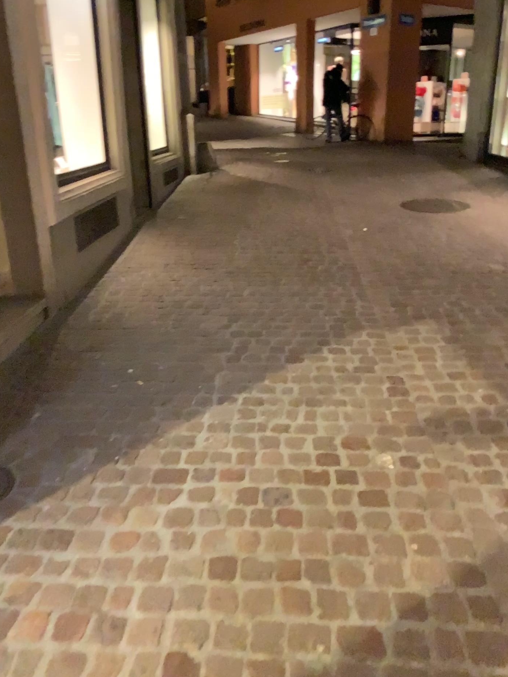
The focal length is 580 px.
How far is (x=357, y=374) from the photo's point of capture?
2.85 meters

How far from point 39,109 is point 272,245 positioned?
7.35 feet

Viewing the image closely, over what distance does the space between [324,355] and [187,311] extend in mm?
1007

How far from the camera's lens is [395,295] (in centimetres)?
384

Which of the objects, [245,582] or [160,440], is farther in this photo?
[160,440]

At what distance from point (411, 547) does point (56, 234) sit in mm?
2763

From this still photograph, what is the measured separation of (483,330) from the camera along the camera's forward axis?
3.28 metres

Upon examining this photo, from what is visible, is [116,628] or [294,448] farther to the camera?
[294,448]

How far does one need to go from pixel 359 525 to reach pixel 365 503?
0.37 ft

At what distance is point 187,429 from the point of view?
2.43 metres

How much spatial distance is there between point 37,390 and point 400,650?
6.36 feet

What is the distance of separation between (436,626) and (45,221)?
286 cm

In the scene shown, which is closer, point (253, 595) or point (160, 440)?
point (253, 595)

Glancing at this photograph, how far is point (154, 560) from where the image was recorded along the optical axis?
177 centimetres

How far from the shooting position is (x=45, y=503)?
202cm

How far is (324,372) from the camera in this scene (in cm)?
288

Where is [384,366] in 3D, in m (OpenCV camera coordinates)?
(0.66, 0.14, 2.92)

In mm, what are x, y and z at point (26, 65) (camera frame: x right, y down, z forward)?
(-1255, -1504, 3149)

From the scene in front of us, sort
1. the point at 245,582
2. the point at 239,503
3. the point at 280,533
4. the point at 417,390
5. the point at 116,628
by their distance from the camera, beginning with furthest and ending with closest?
the point at 417,390 > the point at 239,503 > the point at 280,533 > the point at 245,582 > the point at 116,628

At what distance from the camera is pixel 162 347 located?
315cm

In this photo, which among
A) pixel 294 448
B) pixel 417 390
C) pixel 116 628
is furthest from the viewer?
pixel 417 390

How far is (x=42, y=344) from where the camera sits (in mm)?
3167

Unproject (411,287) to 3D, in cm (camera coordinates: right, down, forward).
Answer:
(109, -36, 398)
